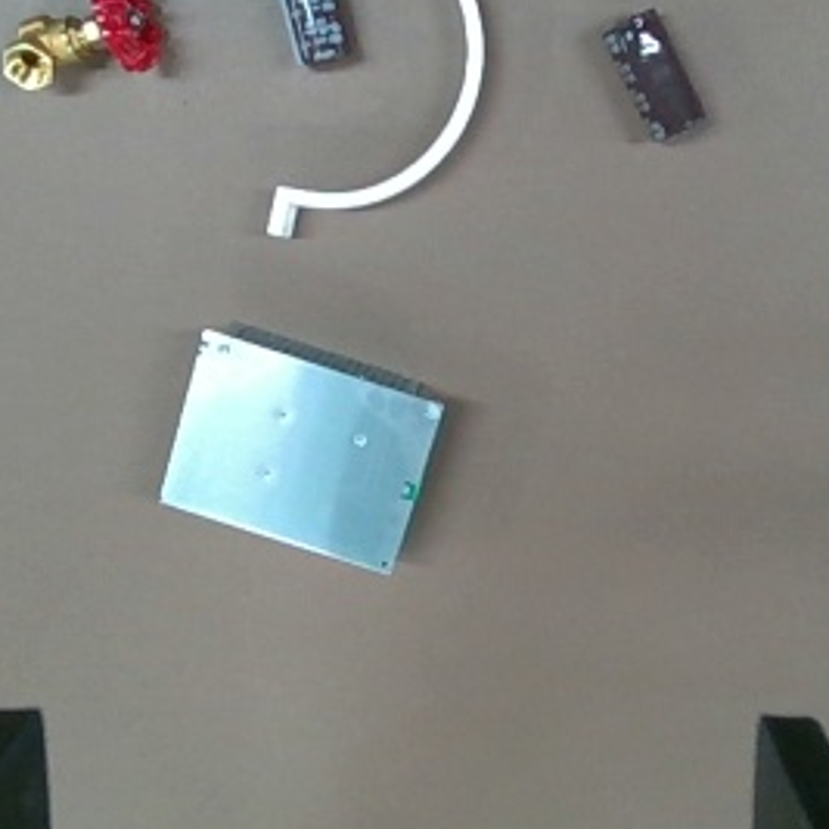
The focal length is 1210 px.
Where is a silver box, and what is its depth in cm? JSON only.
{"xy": [302, 445], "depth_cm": 63.1}
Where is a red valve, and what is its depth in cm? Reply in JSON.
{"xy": [125, 10], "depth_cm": 59.1}
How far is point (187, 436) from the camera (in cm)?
63.4
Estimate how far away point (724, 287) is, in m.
0.639
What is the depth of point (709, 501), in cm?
65.9
